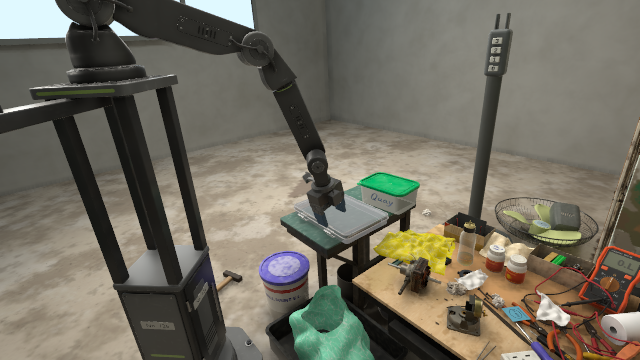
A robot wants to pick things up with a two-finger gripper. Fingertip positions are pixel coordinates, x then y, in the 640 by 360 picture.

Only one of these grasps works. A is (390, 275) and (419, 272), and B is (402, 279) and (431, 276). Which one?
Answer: B

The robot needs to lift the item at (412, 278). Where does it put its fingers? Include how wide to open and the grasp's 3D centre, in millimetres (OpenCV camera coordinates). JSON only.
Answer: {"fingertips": [[398, 274], [431, 281]], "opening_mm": 86, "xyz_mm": [254, 262, 864]}

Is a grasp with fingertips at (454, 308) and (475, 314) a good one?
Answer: No

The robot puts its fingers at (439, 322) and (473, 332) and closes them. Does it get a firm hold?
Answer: No

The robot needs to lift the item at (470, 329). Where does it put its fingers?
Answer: [[463, 308], [485, 314]]

